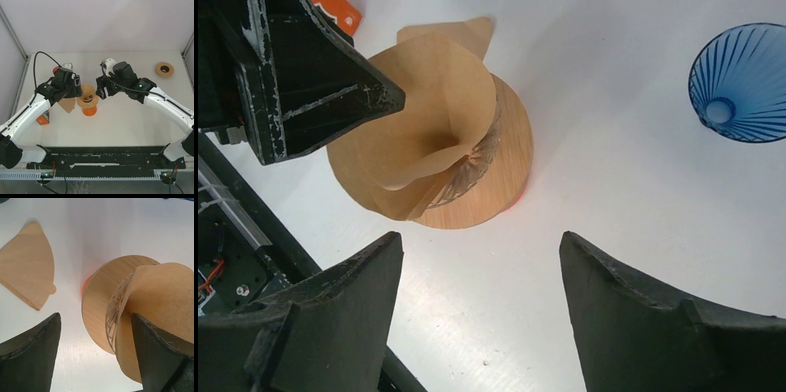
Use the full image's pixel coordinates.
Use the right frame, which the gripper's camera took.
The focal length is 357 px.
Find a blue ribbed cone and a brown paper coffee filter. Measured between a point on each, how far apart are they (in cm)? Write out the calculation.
Blue ribbed cone: at (759, 78), depth ≈ 29.1 cm
Brown paper coffee filter: at (417, 124), depth ≈ 23.2 cm
Offset in the image plane ≈ 27.6 cm
Depth offset = 29.1 - 23.2 = 5.9 cm
Distance = √(offset in the image plane² + depth offset²) = √(27.6² + 5.9²) = 28.2 cm
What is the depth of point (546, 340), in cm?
36.3
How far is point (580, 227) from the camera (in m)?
0.36
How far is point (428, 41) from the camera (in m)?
0.20
